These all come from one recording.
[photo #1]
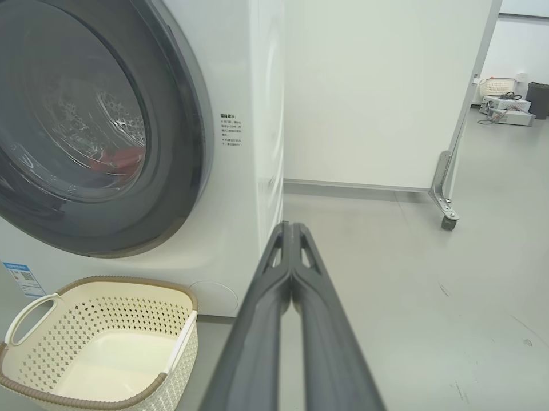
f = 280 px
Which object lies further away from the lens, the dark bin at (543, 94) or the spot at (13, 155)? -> The dark bin at (543, 94)
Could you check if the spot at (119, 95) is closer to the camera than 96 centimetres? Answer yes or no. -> Yes
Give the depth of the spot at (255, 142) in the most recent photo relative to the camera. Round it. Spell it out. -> Forty-two centimetres
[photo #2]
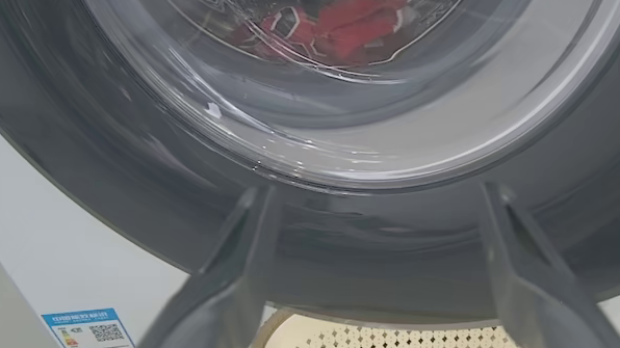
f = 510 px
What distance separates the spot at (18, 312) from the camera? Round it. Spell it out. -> Sixty-five centimetres
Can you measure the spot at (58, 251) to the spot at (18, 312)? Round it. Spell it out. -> Twenty-eight centimetres
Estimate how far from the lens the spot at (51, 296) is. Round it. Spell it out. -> Forty-seven centimetres
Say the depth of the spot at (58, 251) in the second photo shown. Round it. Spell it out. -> Forty-four centimetres
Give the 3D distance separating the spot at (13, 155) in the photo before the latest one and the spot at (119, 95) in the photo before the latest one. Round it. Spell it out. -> Twenty-one centimetres
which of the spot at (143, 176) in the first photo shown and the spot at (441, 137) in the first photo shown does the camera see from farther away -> The spot at (441, 137) in the first photo shown
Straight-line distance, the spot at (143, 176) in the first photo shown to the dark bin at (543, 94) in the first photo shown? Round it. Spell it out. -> Four hundred forty-six centimetres
